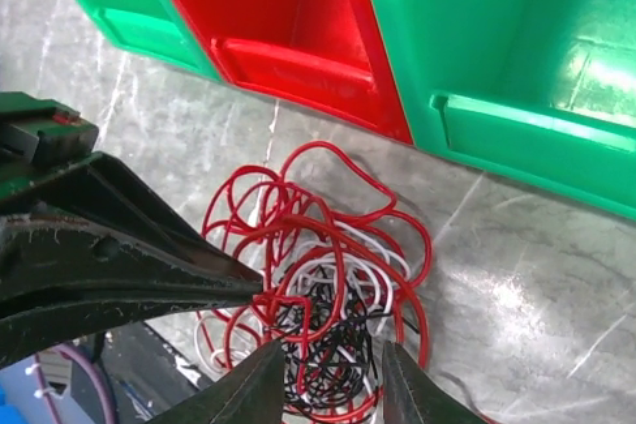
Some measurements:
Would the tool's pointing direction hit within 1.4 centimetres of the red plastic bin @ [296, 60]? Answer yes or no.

no

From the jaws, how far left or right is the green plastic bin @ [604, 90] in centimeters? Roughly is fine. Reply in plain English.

Taken left-right from the claw, the green plastic bin @ [604, 90] is located 9 centimetres right.

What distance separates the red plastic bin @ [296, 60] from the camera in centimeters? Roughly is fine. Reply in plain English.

Along the camera's viewing axis, the red plastic bin @ [296, 60] is 21 centimetres out.

